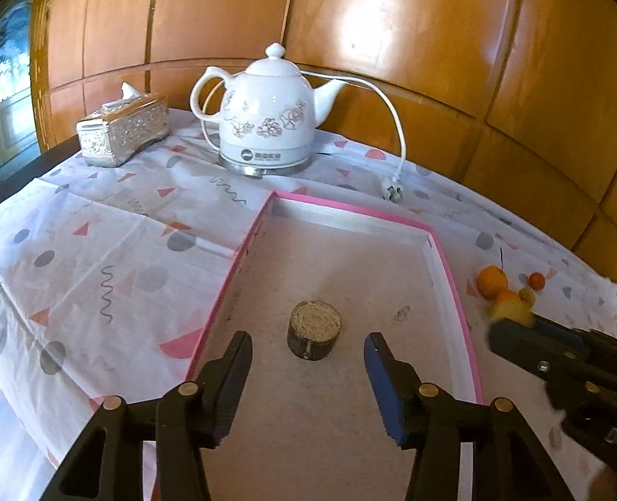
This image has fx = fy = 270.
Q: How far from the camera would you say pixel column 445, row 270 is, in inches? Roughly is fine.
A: Maybe 9 in.
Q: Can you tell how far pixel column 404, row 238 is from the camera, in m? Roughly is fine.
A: I'd estimate 0.30 m.
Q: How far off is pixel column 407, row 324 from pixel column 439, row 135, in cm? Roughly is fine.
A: ~38 cm
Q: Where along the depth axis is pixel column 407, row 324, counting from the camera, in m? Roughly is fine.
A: About 0.21 m from the camera.
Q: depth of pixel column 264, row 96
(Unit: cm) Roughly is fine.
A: 31 cm.
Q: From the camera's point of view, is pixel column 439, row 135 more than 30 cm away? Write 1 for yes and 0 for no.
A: 1
